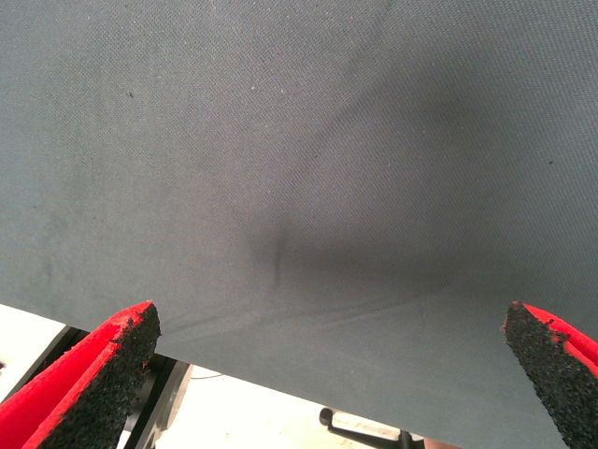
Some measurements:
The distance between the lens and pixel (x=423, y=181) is 14.5 centimeters.
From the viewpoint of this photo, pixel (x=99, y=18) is 12.9 centimeters away.
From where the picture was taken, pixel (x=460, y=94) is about 12.8 centimeters away.
